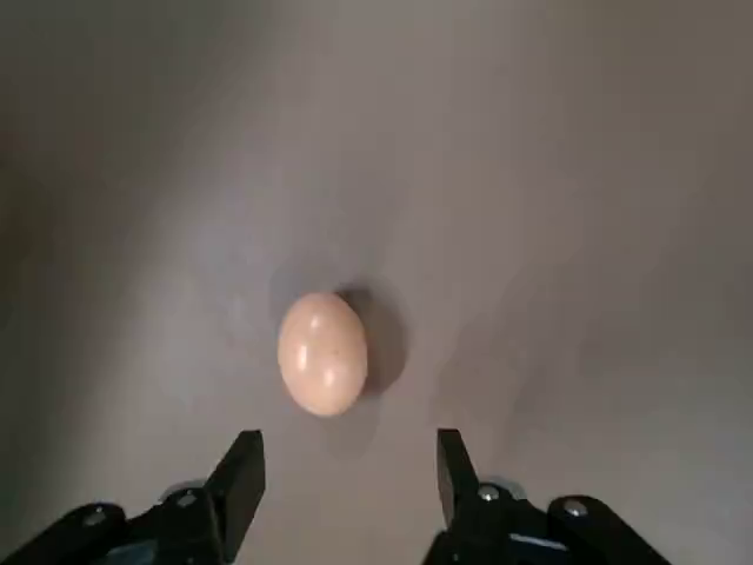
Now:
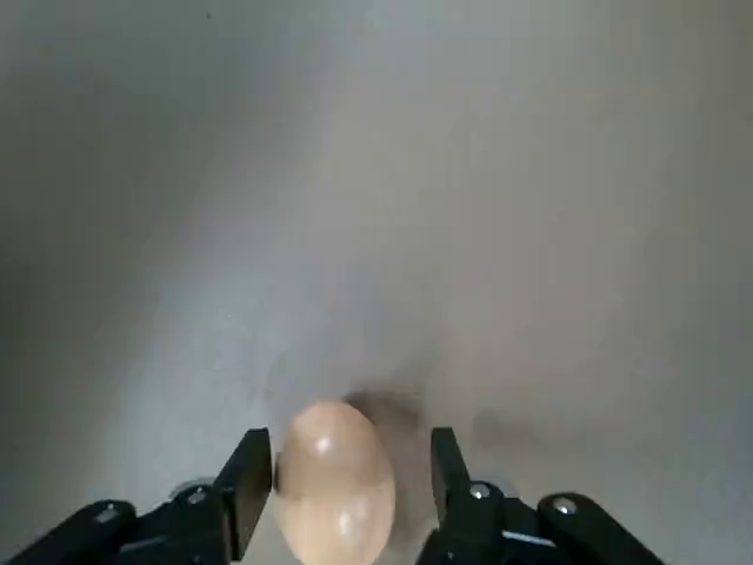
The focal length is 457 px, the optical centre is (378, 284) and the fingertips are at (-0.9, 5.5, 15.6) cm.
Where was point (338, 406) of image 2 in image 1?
[326, 297]
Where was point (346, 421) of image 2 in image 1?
[333, 309]
